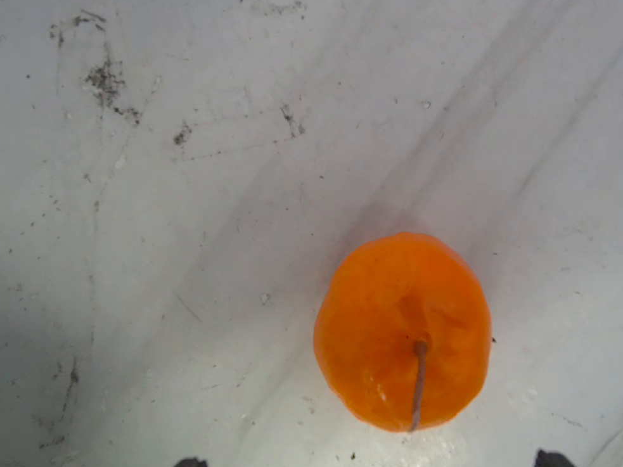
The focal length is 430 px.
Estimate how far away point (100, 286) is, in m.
0.17
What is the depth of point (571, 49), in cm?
17.4
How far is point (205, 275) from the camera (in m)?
0.17
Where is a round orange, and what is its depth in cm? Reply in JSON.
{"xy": [402, 330], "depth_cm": 12.8}
